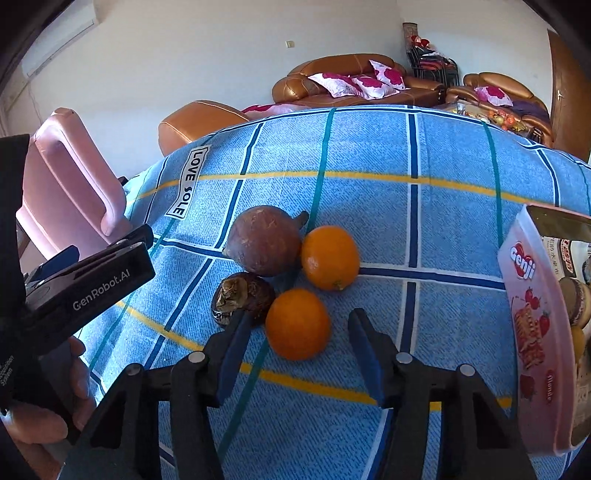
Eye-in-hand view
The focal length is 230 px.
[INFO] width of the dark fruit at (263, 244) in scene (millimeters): 44
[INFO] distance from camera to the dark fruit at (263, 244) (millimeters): 123
